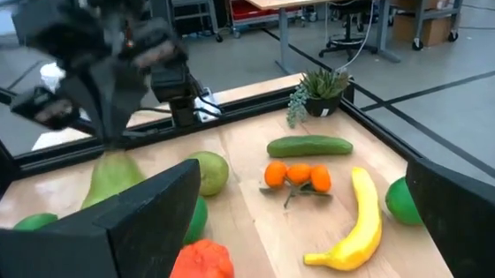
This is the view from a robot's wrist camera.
The tool-frame vertical offset from the gripper line to the green fruit seen at (400, 204) comes out to 18.8 cm down.
Along where the gripper points, the separation between its tips and the green fruit seen at (400, 204) is 22.7 cm.
The TCP must translate sideways to align with the green fruit seen at (400, 204), by 16.0 cm right.
Counting only the direction the gripper points, the cucumber seen at (294, 146) is ahead of the jaw tips by 39.6 cm.
